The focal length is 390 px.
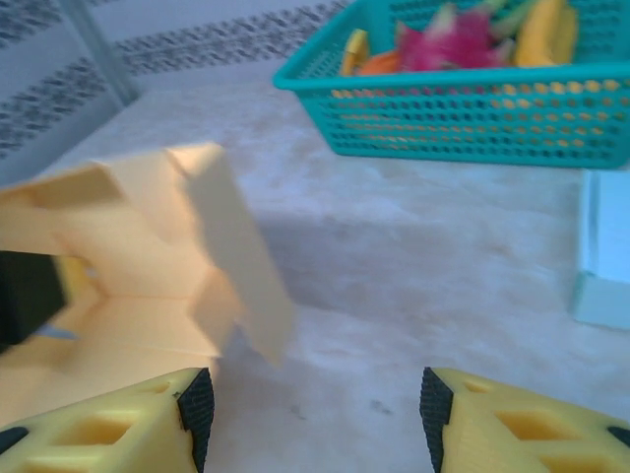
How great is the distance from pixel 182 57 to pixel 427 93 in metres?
0.566

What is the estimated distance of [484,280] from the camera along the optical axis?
0.282 m

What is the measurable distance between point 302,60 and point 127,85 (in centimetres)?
57.3

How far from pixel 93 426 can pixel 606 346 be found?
0.268 metres

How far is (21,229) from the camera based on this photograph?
25.1 centimetres

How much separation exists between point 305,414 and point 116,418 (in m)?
0.194

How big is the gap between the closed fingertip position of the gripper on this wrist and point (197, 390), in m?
0.028

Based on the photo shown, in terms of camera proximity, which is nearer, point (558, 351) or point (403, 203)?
point (558, 351)

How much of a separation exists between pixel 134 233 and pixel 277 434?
15.5cm

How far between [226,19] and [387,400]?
24.93 inches

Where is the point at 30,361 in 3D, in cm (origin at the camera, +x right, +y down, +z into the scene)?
(-18.8, 7.9, 25.3)

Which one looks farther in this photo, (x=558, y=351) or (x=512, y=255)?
(x=512, y=255)

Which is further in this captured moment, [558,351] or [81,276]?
[81,276]

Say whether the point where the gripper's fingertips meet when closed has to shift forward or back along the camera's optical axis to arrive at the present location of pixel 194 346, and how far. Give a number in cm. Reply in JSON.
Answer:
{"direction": "forward", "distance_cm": 13.6}

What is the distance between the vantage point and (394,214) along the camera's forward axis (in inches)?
14.04

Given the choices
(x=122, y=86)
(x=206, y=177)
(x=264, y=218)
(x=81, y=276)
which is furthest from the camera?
(x=122, y=86)

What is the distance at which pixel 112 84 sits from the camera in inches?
31.61

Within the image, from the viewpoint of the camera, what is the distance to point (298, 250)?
1.165 feet

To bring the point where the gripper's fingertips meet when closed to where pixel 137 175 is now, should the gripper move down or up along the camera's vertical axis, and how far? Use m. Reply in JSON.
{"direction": "up", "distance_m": 0.065}

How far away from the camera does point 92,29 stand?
73.8cm

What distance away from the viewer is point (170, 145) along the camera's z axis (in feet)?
1.948

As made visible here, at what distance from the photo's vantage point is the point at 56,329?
27.0cm

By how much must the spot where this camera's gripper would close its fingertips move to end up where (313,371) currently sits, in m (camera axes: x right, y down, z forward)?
(-0.002, 0.054, 0.173)

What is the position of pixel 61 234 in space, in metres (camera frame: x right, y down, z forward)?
(-0.175, -0.005, 0.264)

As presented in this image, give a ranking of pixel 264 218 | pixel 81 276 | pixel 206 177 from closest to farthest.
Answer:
pixel 206 177 < pixel 81 276 < pixel 264 218

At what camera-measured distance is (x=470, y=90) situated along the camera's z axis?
1.001 ft

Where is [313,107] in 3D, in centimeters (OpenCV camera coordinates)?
(-0.2, -13.5, 39.2)
